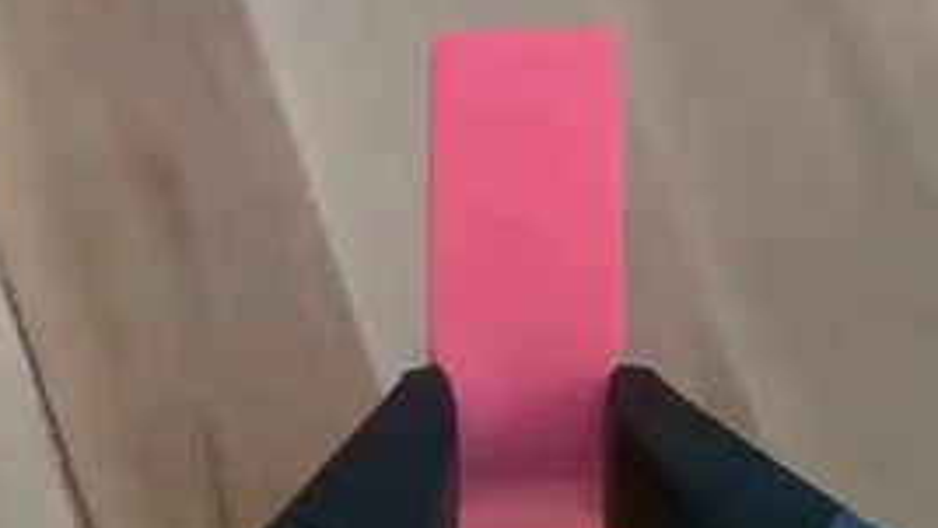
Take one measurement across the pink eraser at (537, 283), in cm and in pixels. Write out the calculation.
True size ~ 1.7 cm
Edge pixels: (432, 283), (621, 283)
Apparent size = 621 - 432 = 189 px
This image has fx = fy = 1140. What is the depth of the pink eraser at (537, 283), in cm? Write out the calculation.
Depth = focal length * true size / apparent size = 1140 * 1.7 / 189 = 10.3 cm
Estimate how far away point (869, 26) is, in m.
0.143
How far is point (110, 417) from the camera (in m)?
0.145
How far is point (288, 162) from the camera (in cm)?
14.7
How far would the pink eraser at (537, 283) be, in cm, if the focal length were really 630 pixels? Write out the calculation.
Depth = focal length * true size / apparent size = 630 * 1.7 / 189 = 5.7 cm
